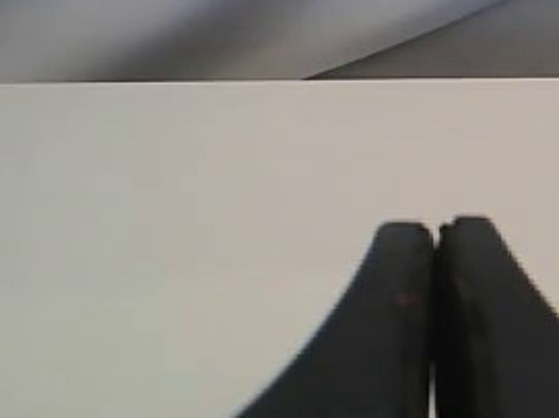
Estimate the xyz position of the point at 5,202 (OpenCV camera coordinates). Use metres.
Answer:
(-0.148, -0.006, 0.593)

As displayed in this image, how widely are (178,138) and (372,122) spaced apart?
121 mm

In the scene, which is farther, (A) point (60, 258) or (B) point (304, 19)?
(B) point (304, 19)

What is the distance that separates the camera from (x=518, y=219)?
0.536 m

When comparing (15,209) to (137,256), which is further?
(15,209)

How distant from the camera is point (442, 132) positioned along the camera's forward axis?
24.68 inches

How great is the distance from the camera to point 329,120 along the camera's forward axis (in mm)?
652

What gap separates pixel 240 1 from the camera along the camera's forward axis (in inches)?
37.15

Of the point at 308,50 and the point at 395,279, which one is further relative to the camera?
the point at 308,50

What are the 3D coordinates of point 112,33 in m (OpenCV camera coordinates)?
(-0.156, -0.165, 0.971)

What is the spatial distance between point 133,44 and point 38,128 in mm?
320

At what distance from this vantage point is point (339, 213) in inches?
21.82

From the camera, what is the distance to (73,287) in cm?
51.8

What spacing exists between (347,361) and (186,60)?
0.913m

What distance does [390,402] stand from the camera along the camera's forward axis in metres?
0.079

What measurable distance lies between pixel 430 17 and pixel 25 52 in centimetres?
38.1

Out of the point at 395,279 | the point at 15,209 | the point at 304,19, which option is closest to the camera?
the point at 395,279

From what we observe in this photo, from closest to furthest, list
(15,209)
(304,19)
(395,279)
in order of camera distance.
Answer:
1. (395,279)
2. (15,209)
3. (304,19)

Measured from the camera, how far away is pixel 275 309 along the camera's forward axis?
488 mm

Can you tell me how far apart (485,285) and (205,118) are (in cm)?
57.7

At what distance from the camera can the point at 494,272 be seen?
0.333 feet

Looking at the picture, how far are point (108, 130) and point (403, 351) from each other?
590 mm

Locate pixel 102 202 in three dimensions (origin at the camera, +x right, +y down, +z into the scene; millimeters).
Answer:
(-96, -5, 585)
